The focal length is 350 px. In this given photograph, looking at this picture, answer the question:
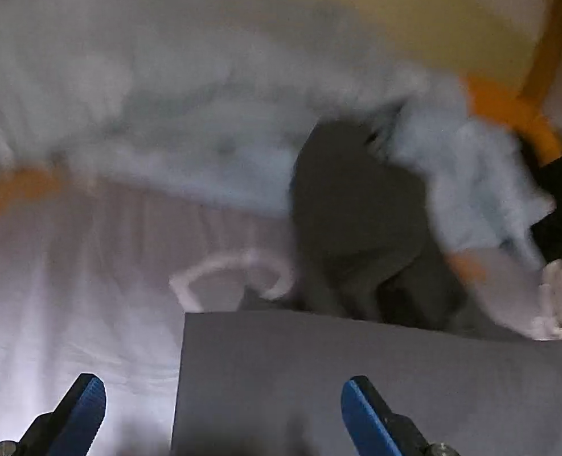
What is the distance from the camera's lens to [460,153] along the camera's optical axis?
1.884ft

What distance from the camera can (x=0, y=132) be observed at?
0.299m

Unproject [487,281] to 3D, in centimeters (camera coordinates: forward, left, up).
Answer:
(46.2, -31.9, -6.6)

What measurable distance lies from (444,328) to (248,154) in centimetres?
31.8

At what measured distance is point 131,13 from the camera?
39.0 centimetres

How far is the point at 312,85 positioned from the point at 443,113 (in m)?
0.268

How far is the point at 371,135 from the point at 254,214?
175mm

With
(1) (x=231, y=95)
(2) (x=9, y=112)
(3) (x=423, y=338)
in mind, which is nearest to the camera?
(3) (x=423, y=338)

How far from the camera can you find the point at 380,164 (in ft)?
1.282

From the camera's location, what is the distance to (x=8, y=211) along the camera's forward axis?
0.908 feet

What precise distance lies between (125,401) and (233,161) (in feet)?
1.069

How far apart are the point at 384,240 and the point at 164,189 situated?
25.1cm

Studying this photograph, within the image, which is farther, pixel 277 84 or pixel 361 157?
pixel 277 84

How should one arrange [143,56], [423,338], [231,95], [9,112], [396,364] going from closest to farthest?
[396,364]
[423,338]
[9,112]
[143,56]
[231,95]

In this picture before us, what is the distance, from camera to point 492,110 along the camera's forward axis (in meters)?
0.846

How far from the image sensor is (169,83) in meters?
0.403

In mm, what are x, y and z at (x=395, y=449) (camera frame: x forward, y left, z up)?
(71, -31, -53)

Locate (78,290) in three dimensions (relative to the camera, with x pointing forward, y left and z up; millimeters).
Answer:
(237, 157, -45)

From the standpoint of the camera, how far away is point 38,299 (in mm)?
214

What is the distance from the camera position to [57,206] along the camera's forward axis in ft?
1.014

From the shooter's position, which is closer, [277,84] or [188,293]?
[188,293]

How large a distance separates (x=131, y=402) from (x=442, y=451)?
18.4 cm

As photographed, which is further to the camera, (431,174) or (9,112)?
(431,174)
